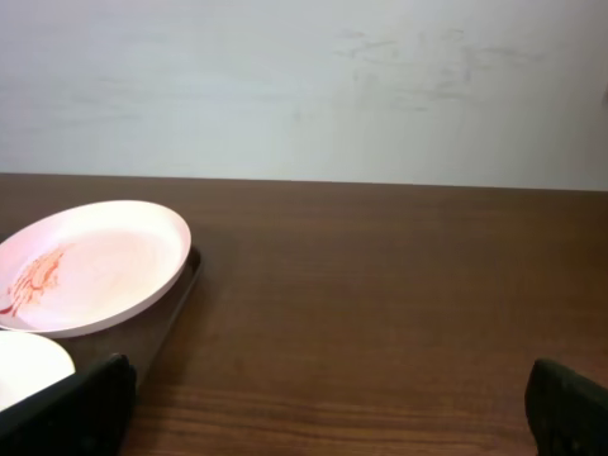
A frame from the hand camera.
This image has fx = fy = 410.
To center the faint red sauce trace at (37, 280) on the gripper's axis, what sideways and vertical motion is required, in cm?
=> Move 28.0cm to the left and 13.7cm down.
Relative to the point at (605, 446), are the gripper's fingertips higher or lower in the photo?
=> The gripper's fingertips are higher in the photo.
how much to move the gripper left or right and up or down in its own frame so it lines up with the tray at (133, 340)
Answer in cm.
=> Go 16.2cm to the left and 15.5cm down.
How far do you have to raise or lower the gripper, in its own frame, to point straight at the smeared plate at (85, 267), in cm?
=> You'd move 13.8cm down.
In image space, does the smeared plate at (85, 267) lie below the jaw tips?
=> No.
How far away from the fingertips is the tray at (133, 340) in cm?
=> The tray at (133, 340) is 29.8cm away.
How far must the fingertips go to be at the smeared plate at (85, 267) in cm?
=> Something like 40.0cm.
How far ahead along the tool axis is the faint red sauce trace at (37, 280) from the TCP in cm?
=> 25.9cm along the approach axis.
